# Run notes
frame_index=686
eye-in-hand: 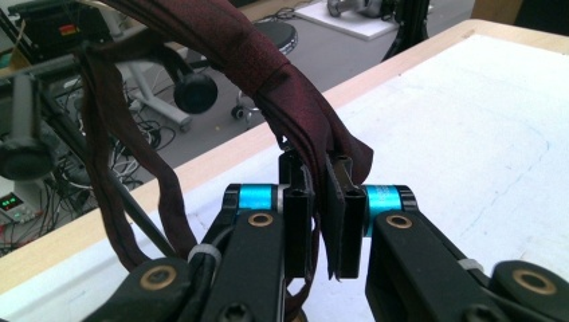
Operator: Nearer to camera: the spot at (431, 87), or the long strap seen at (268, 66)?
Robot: the long strap seen at (268, 66)
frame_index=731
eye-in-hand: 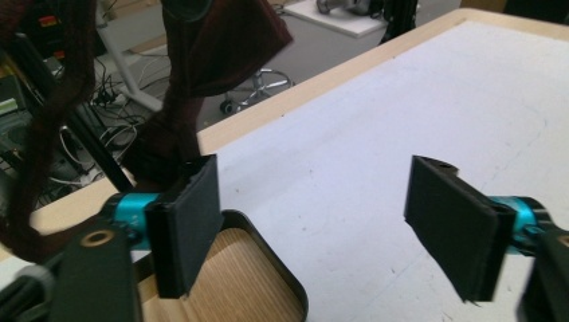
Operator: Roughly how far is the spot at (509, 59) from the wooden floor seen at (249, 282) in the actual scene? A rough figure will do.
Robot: ~17 inches
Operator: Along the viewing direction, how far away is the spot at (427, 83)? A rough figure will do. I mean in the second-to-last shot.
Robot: ~16 inches
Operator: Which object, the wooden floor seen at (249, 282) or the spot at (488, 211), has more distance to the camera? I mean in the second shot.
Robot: the wooden floor seen at (249, 282)
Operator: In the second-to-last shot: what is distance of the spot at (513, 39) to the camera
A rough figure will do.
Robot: ~19 inches
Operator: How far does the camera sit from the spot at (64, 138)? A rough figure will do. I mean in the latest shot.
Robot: ~47 inches
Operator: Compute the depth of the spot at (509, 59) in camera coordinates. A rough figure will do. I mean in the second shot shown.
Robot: ~15 inches
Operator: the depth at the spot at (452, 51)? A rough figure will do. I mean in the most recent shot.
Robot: ~16 inches
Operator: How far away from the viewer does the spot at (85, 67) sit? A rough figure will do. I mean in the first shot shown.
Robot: ~3 inches
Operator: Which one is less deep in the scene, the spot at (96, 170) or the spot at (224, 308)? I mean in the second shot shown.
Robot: the spot at (224, 308)
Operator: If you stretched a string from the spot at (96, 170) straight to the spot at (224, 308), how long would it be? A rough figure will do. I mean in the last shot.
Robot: ~51 inches
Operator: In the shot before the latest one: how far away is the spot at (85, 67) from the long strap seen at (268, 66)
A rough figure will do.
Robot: ~2 inches
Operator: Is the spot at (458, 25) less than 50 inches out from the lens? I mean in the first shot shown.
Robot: yes
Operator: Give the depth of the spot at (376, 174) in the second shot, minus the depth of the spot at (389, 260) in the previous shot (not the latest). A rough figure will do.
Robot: 8 inches
